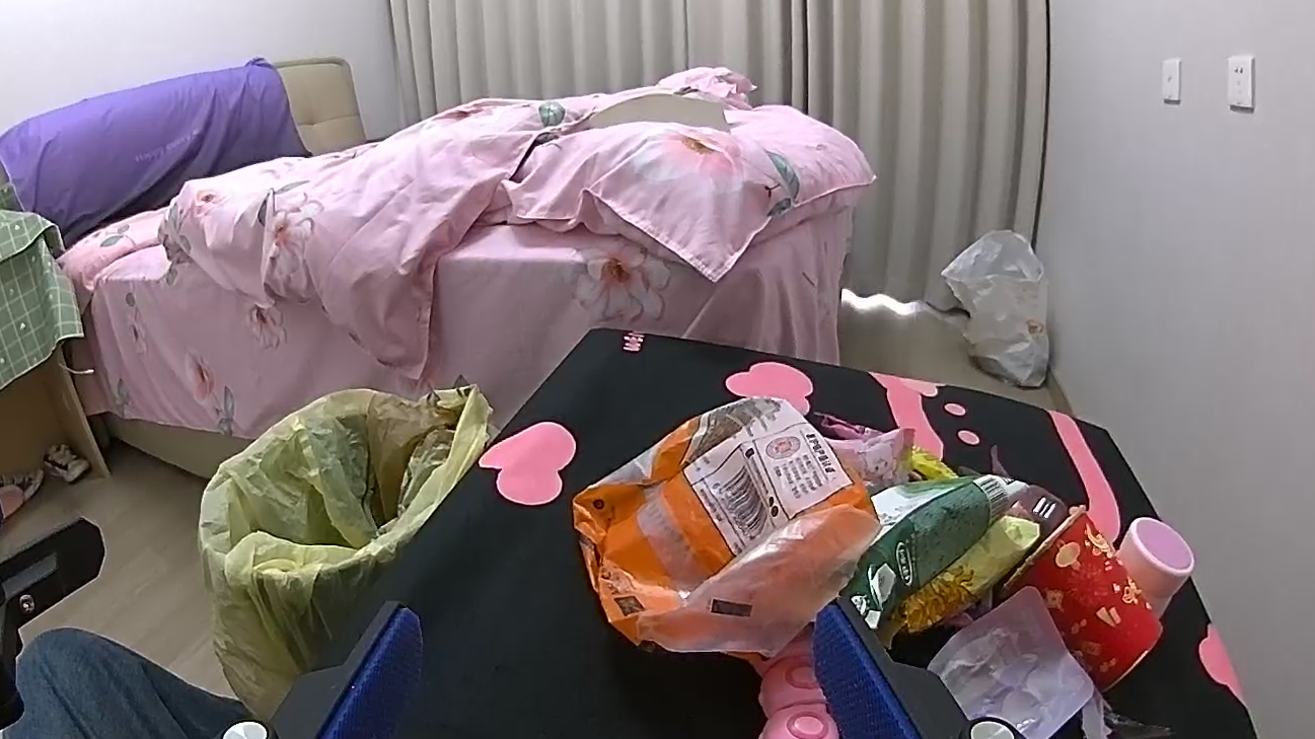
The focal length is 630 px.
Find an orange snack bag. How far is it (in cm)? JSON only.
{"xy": [718, 543], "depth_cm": 27.4}
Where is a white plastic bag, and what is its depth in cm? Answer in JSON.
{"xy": [1000, 282], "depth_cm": 153.1}
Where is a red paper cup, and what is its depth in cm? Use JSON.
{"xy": [1107, 620], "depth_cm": 23.1}
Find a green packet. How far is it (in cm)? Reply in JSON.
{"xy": [932, 520], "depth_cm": 25.5}
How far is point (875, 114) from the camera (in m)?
1.85
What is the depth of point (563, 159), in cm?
66.8
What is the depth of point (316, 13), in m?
1.98
